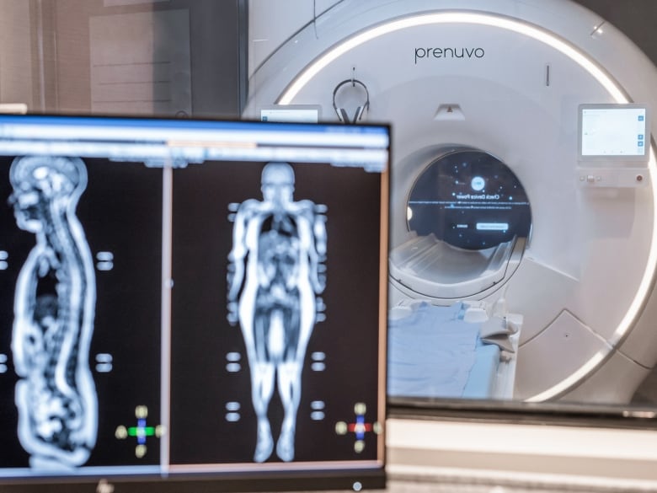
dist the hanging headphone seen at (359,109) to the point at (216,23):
0.79m
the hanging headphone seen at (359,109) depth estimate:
4.73m
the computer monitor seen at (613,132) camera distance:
4.71m
